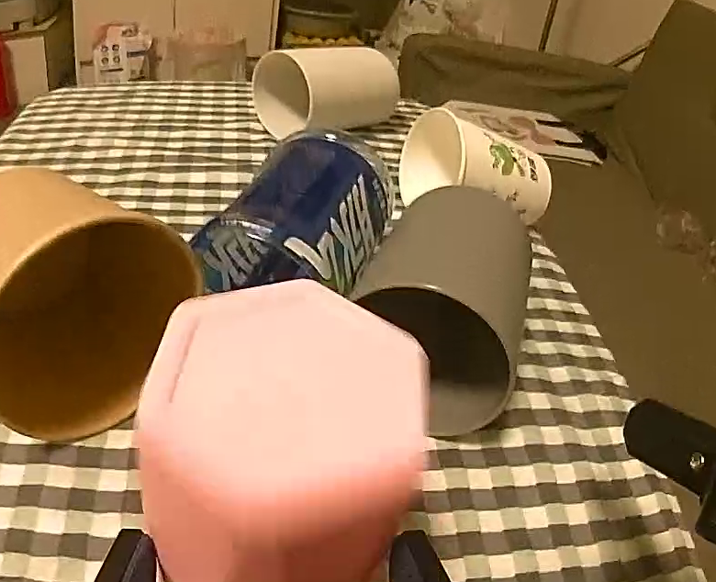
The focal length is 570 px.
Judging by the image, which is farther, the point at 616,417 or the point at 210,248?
the point at 616,417

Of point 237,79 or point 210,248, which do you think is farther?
point 237,79

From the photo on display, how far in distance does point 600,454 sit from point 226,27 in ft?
6.388

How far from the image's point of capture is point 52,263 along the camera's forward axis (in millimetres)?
228

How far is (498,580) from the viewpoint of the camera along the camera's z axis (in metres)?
0.178

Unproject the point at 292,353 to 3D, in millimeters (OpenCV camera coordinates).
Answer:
(-13, 12, 108)

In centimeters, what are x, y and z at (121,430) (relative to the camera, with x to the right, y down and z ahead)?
(-9.0, 5.1, 19.7)

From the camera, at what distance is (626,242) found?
86.5 centimetres

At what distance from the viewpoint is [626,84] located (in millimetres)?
1205

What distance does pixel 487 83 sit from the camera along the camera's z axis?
3.873 feet

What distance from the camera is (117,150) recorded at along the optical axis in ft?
1.227

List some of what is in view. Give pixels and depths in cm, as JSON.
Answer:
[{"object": "white cup", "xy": [323, 87], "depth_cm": 39.1}]

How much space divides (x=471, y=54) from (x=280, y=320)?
1.195 m

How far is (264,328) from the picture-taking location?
4.43 inches

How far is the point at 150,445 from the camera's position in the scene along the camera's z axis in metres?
0.089

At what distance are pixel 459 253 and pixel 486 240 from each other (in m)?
0.022

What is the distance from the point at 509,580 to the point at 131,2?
79.64 inches

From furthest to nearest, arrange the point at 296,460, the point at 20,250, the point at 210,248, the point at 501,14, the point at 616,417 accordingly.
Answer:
1. the point at 501,14
2. the point at 616,417
3. the point at 210,248
4. the point at 20,250
5. the point at 296,460
